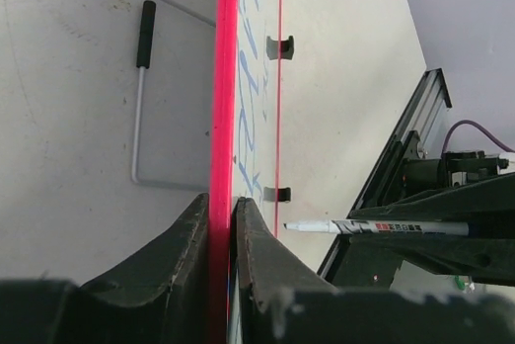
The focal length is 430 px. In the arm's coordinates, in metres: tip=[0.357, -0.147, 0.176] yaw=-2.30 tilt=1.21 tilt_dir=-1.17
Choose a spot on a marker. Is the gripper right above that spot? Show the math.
Marker: pixel (379, 224)
Going straight down, the gripper lands at: (29, 204)
Offset right in the image ≈ 0.168 m
Offset up in the image ≈ -0.011 m
Image right, in the arm's axes = (cos(yaw), sin(yaw)) = (cos(-2.30), sin(-2.30)) = (-0.666, -0.746)
Image up, in the arm's axes = (-sin(yaw), cos(yaw)) = (0.746, -0.666)
Move = offset right · image right + offset up · image up = 0.168 · (-0.666, -0.746) + (-0.011) · (0.746, -0.666) = (-0.120, -0.118) m
Target = tip + move = (0.357, -0.147) + (-0.120, -0.118) = (0.237, -0.265) m
Length of the move = √((-0.120)² + (-0.118)²) = 0.168 m
Lined up (within 0.02 m)? 0.168 ≥ 0.02, so no
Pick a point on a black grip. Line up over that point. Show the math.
Black grip: pixel (147, 20)
Going straight down, the gripper lands at: (29, 204)
Offset right in the image ≈ 0.078 m
Offset up in the image ≈ 0.145 m
Image right, in the arm's axes = (cos(yaw), sin(yaw)) = (cos(-2.30), sin(-2.30)) = (-0.666, -0.746)
Image up, in the arm's axes = (-sin(yaw), cos(yaw)) = (0.746, -0.666)
Move = offset right · image right + offset up · image up = 0.078 · (-0.666, -0.746) + 0.145 · (0.746, -0.666) = (0.056, -0.155) m
Target = tip + move = (0.357, -0.147) + (0.056, -0.155) = (0.413, -0.302) m
Length of the move = √(0.056² + (-0.155)²) = 0.165 m
Already lined up (within 0.02 m)? 0.165 ≥ 0.02, so no
